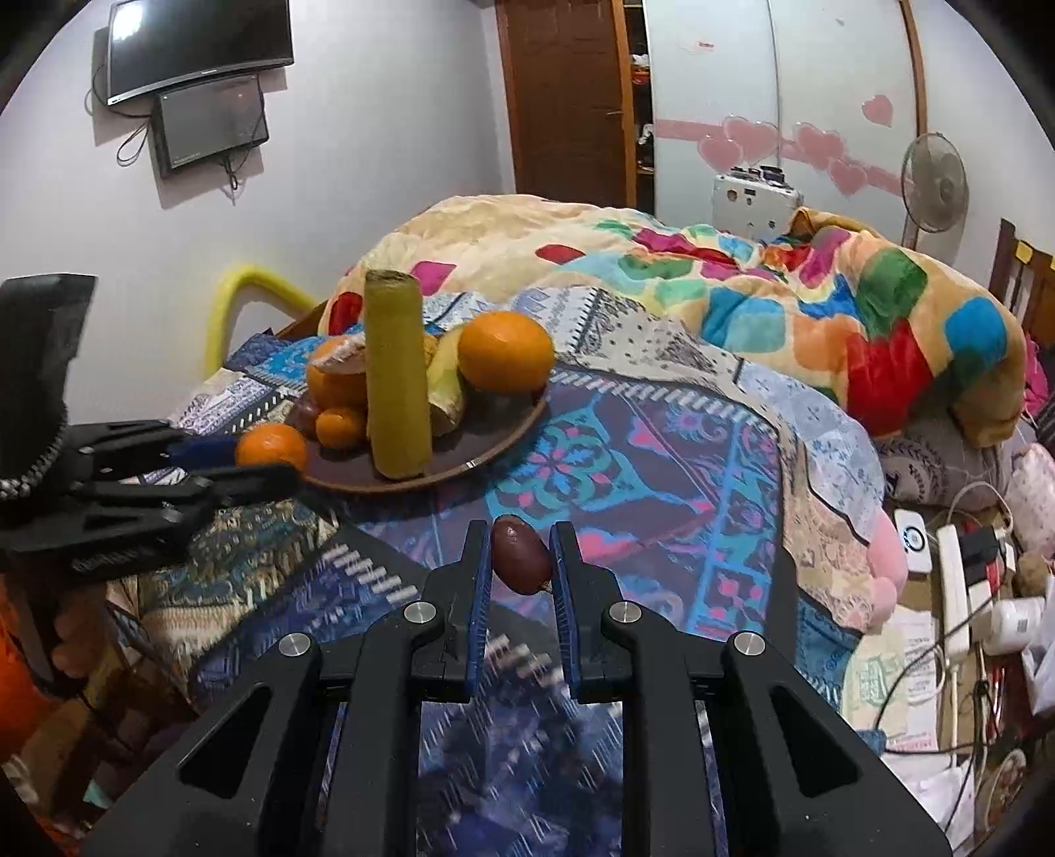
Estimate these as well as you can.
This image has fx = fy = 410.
> Compared with the orange at (503, 349), does the dark reddish-brown fruit at (518, 552) need the focus ring turned more toward infinity? Answer in JSON.
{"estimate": "no"}
> If the true camera distance of the orange at (503, 349) were mistakenly recorded as the distance of the dark reddish-brown fruit at (518, 552), would the recorded value for the dark reddish-brown fruit at (518, 552) be too low or too high? Answer in JSON.
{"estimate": "too high"}
